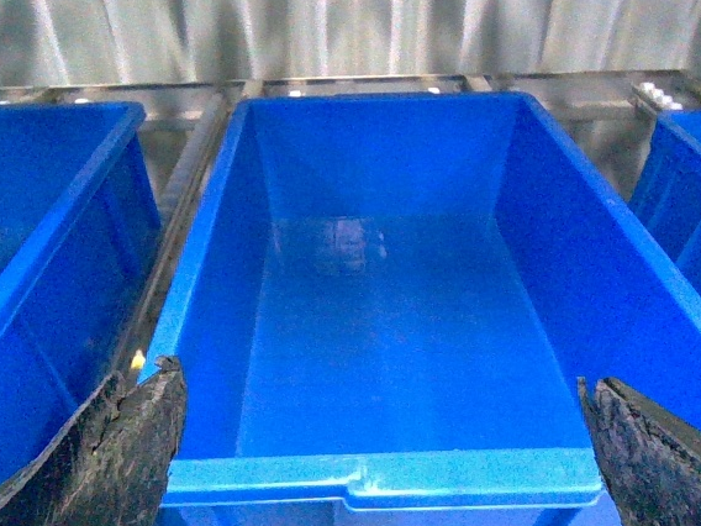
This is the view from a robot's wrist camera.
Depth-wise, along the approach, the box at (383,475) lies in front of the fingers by 7 cm.
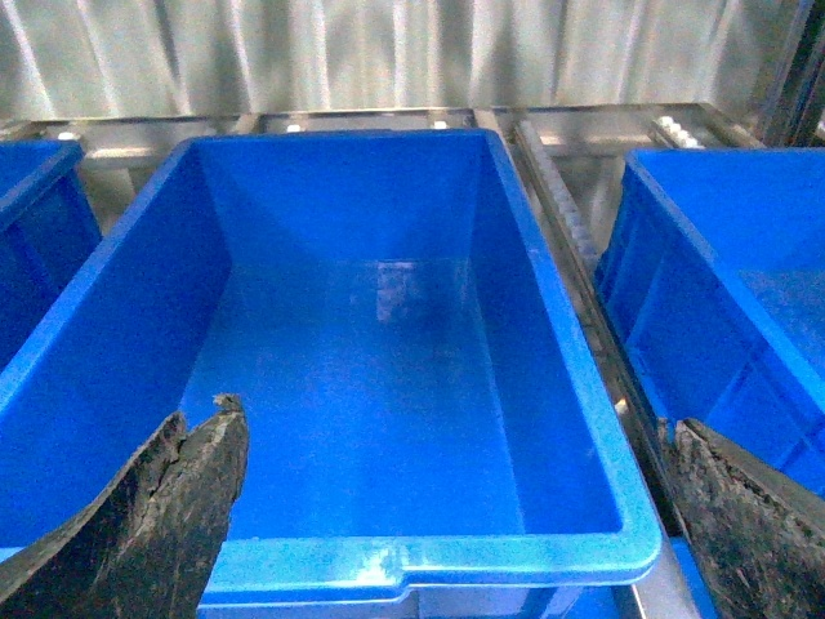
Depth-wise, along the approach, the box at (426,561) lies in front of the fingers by 6 cm.
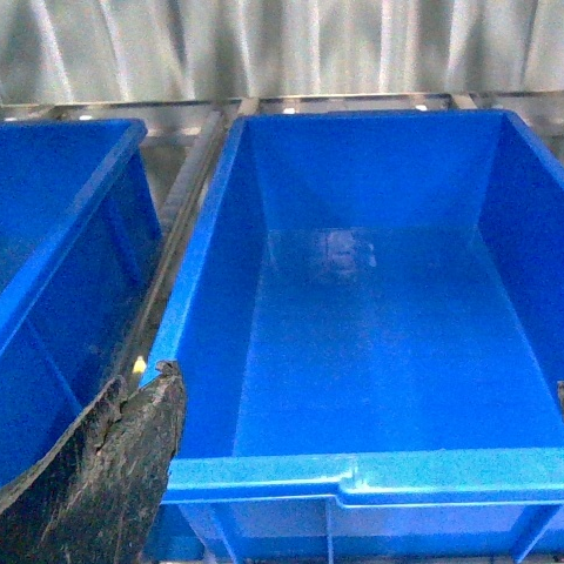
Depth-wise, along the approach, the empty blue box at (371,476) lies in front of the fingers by 7 cm.
